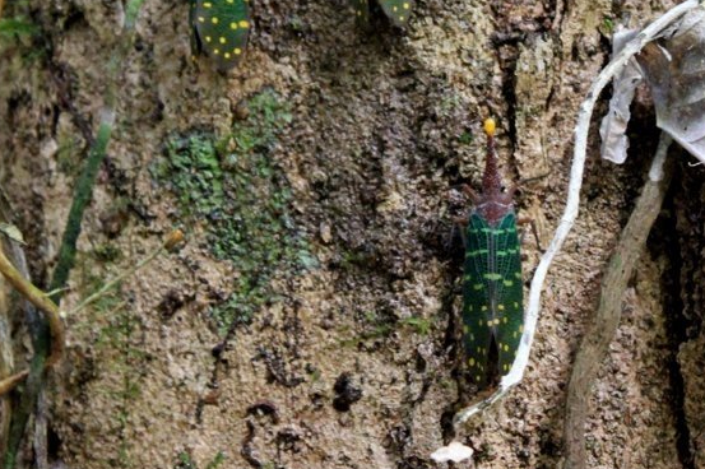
1. How wide should I open the fingers to get around the green lanternfly at (492, 275) in inches?
0.4 inches.
2. How long is the green lanternfly at (492, 275) physically in inches?
1.8 inches.
3. Estimate the camera's range to the pale hanging root at (653, 29). [inches]
14.2 inches.
